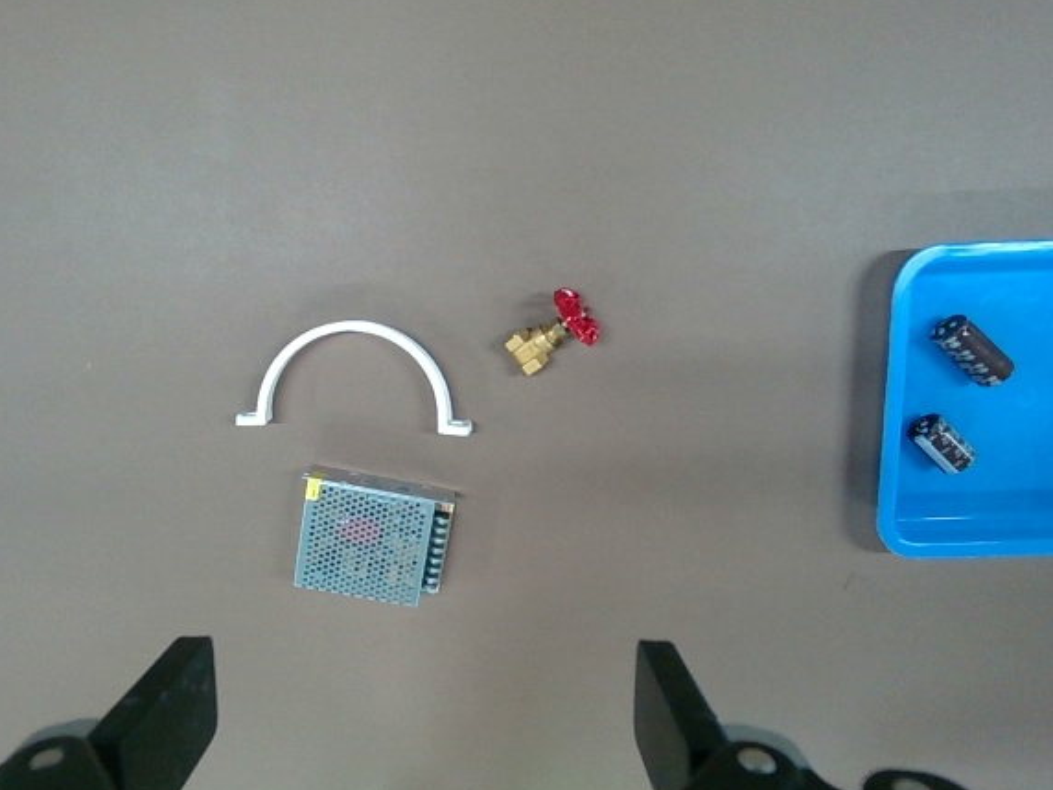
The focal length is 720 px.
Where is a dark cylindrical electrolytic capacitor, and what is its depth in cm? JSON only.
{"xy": [969, 347], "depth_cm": 56.3}
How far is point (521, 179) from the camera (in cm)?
58.5
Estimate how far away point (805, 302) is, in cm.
59.9
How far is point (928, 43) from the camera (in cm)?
56.0
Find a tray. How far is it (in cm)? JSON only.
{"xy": [985, 511], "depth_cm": 62.6}
